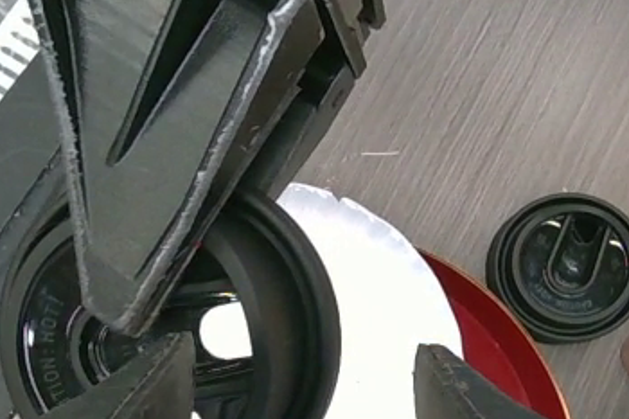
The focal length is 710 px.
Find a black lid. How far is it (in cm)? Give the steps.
Location: (568, 268)
Edge pixels: (521, 211), (620, 322)
Apparent size = √((620 − 521)² + (322 − 211)²) = 149 px
True size ≈ 8.7 cm
Depth = focal length × true size ÷ apparent size = 710 × 8.7 ÷ 149 = 41.5 cm
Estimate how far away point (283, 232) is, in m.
0.16
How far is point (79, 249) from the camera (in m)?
0.15
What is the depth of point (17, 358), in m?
0.17
